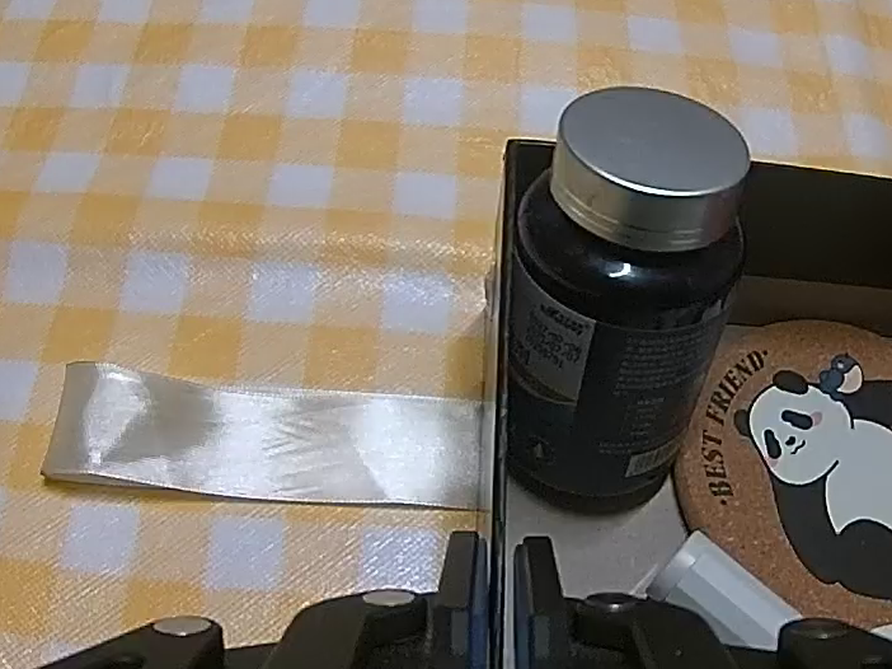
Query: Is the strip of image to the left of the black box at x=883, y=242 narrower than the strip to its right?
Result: no
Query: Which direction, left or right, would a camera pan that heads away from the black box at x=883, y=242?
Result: left
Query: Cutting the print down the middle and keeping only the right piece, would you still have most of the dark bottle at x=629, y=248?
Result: yes
